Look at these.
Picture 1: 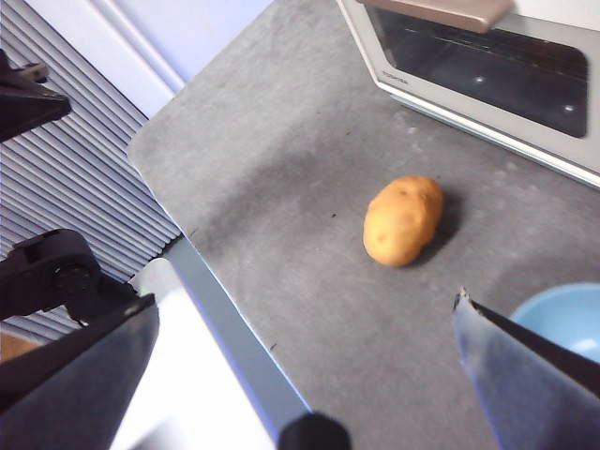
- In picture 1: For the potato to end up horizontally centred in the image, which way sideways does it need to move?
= left
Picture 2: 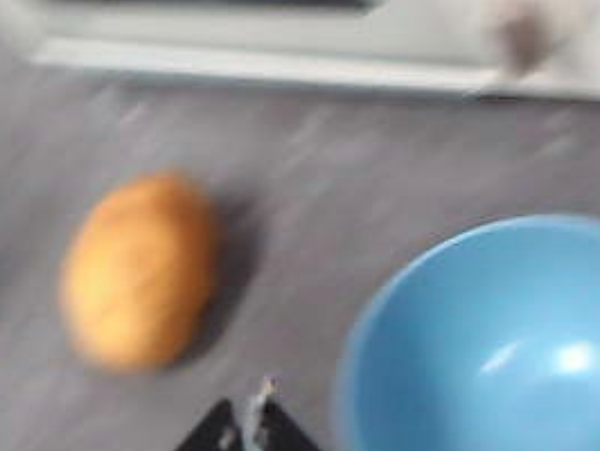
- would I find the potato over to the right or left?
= left
